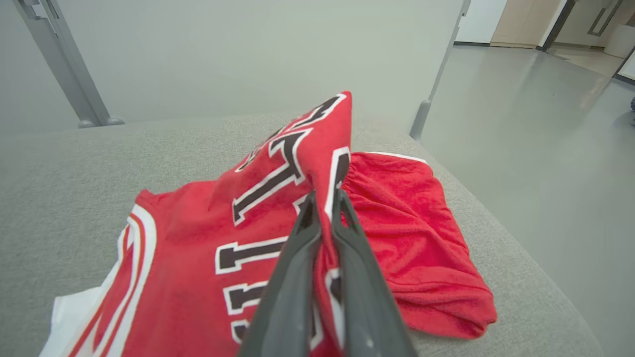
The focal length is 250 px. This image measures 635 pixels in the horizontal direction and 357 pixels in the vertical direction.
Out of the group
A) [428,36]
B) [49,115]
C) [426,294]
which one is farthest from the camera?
[428,36]

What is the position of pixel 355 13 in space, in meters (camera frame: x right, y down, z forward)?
(0.102, -0.422, 0.619)

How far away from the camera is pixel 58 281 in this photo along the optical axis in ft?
0.582

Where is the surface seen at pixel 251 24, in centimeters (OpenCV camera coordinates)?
(-15.1, -36.4, 57.4)

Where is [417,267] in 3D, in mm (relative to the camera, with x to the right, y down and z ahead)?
(83, 72, 198)

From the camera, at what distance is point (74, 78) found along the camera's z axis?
54.4 cm

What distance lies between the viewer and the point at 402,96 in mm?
826

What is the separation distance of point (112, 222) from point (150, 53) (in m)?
0.506

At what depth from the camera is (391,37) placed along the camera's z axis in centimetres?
68.6

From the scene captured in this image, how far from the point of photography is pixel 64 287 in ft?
0.573

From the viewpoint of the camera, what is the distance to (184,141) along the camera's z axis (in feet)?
1.094

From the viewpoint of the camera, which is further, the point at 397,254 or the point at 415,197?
the point at 415,197

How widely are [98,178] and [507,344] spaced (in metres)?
0.415

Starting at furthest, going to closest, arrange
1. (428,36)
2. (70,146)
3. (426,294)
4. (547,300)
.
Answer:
1. (428,36)
2. (70,146)
3. (547,300)
4. (426,294)

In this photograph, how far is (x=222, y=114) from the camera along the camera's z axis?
688mm

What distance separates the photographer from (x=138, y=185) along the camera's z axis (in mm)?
259

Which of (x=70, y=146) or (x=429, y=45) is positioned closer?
(x=70, y=146)

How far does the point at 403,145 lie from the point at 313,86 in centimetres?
41.5

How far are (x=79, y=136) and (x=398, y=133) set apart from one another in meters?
0.486

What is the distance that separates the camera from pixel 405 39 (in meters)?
0.702

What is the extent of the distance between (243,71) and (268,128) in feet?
1.125

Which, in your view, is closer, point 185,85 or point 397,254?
point 397,254

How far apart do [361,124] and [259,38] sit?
1.216 ft
